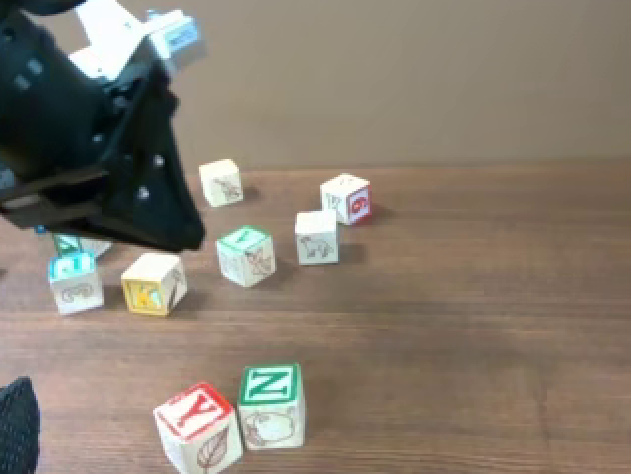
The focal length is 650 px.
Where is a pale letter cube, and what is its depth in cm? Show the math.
Pixel: (194, 417)
Edge pixels: (177, 395), (222, 470)
Size in the image = √((222 − 177)² + (470 − 395)²) = 87 px
True size ≈ 4.3 cm
Depth = focal length × true size / size in the image = 650 × 4.3 / 87 = 32.1 cm
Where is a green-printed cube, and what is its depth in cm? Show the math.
Pixel: (269, 401)
Edge pixels: (270, 365), (270, 447)
Size in the image = 447 − 365 = 82 px
True size ≈ 4.0 cm
Depth = focal length × true size / size in the image = 650 × 4.0 / 82 = 31.7 cm
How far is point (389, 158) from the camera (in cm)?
64.9
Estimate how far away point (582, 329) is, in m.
0.40
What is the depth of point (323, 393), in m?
0.36
